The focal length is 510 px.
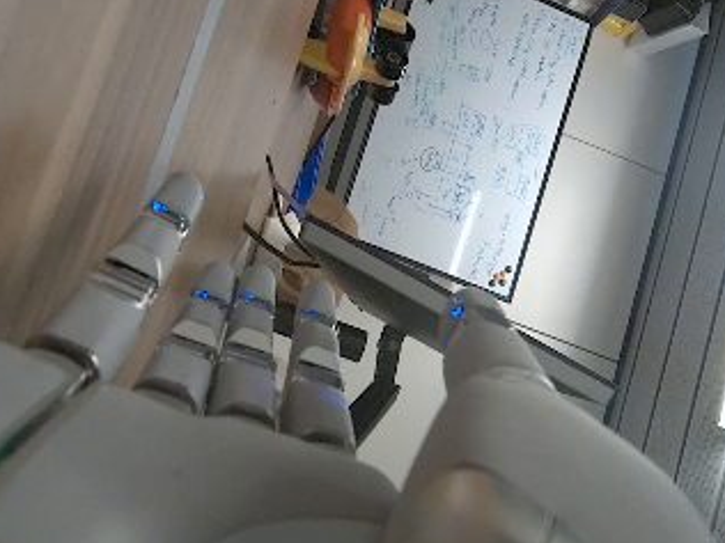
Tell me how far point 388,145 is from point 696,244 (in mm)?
1316

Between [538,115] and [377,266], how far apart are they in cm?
187.3

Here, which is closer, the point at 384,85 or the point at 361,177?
the point at 384,85

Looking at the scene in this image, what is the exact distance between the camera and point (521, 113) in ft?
7.049

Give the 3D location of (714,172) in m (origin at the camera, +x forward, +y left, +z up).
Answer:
(2.165, -1.449, 0.370)

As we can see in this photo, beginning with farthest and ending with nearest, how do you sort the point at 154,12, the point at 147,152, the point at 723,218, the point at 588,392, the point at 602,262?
1. the point at 602,262
2. the point at 723,218
3. the point at 588,392
4. the point at 147,152
5. the point at 154,12

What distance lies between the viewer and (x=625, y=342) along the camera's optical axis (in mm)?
2343

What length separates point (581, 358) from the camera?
2.315 m

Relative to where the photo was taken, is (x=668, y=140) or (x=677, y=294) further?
(x=668, y=140)

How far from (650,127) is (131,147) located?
8.833 feet

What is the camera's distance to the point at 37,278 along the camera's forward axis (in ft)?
0.508

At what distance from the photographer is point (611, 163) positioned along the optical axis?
7.814 feet

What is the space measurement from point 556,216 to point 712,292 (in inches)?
25.75

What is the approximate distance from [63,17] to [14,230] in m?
0.054

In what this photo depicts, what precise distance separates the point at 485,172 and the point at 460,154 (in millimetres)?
125

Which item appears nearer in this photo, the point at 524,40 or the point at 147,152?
the point at 147,152

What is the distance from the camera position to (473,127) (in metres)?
2.119

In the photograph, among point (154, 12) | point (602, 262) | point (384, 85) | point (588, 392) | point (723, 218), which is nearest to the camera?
point (154, 12)

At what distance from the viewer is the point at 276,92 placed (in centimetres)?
43.8

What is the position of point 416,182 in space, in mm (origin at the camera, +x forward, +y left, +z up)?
(2077, -216, 330)

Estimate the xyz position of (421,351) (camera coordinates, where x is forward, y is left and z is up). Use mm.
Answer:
(2239, -256, -332)

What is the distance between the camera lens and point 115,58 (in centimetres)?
16.3

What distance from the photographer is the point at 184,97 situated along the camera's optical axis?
0.762ft
